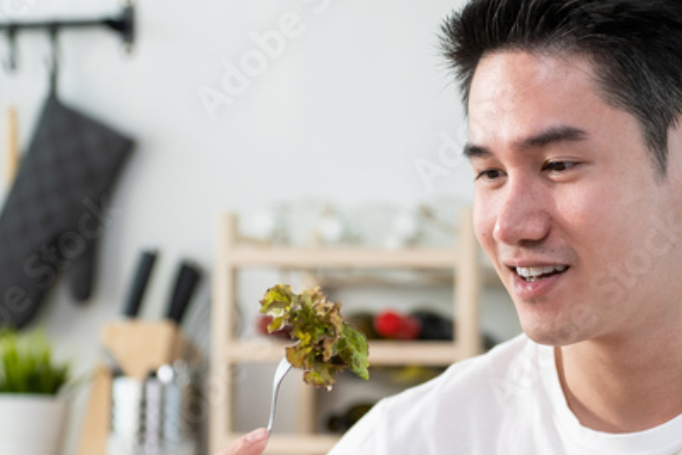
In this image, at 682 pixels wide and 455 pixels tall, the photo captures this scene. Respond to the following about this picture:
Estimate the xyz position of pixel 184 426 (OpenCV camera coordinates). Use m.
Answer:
(-0.29, 0.37, 2.74)

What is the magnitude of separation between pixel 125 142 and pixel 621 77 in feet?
6.08

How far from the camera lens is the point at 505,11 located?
1381 millimetres

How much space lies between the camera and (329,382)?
3.65ft

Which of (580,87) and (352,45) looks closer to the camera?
(580,87)

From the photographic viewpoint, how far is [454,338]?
2.65 m

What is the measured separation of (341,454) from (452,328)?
128 centimetres

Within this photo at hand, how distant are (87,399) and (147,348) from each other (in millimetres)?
263

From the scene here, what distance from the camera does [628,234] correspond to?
1338 millimetres

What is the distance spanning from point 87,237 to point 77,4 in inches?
19.6

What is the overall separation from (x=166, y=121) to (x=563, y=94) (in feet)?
6.07

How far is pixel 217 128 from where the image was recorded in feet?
10.1

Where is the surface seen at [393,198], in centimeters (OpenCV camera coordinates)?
(10, -6, 294)

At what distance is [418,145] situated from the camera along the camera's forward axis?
9.62 feet

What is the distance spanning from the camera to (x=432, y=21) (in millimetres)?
2945

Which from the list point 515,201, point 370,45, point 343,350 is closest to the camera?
point 343,350

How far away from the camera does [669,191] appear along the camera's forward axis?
1386 mm

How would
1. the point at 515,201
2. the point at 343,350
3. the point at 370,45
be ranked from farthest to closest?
the point at 370,45 → the point at 515,201 → the point at 343,350

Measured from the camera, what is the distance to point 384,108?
2.97 metres

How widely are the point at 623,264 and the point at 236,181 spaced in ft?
5.81

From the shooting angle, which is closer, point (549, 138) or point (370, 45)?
point (549, 138)

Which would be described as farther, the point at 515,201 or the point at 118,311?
the point at 118,311

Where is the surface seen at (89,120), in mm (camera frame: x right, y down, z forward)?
(-508, -215, 3086)
